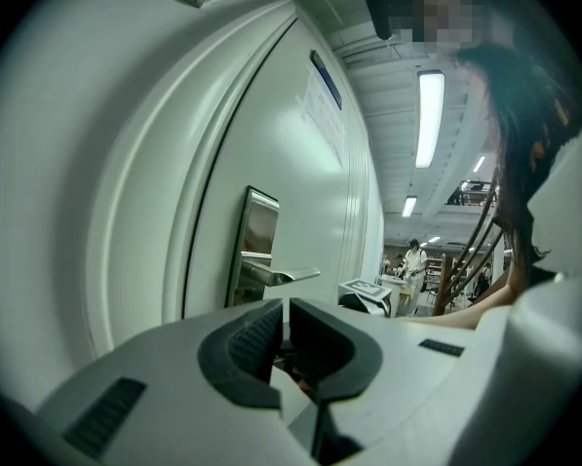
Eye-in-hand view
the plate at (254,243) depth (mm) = 216
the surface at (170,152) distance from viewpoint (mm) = 109
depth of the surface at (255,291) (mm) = 223
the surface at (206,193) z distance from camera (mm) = 161
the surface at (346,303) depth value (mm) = 170
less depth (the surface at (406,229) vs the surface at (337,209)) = surface at (337,209)
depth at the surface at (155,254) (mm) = 113
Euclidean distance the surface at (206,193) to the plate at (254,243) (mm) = 98
